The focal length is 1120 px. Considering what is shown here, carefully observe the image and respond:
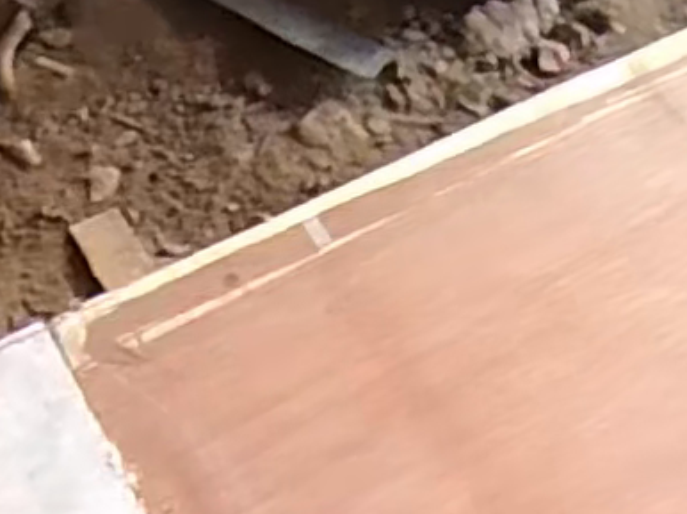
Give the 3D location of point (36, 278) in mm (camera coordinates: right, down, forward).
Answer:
(-191, 13, 690)

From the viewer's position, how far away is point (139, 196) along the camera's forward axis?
72.1 cm

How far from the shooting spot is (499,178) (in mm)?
549

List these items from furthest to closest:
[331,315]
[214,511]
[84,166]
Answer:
1. [84,166]
2. [331,315]
3. [214,511]

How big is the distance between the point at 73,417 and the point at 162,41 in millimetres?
369

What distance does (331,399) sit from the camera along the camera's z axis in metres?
0.490

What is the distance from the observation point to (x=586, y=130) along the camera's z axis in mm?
571

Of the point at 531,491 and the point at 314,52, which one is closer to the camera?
the point at 531,491

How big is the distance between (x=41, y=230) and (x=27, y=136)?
0.072 meters

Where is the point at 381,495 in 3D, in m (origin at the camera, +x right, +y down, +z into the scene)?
(0.016, 0.099, 0.467)

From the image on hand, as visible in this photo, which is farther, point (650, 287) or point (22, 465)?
point (650, 287)

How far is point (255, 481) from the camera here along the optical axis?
47.0 cm

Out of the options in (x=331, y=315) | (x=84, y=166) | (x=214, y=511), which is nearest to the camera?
(x=214, y=511)

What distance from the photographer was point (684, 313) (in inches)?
20.51

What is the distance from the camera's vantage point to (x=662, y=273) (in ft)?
1.746

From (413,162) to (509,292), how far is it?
4.02 inches

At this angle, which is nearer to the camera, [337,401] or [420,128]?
[337,401]

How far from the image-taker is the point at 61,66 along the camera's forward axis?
2.499 feet

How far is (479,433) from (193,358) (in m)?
0.129

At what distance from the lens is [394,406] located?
488 millimetres

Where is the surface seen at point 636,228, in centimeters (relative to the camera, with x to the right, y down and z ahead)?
(13.9, -1.3, 54.2)

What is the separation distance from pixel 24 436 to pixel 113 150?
30.3 centimetres

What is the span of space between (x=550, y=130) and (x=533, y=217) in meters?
0.059
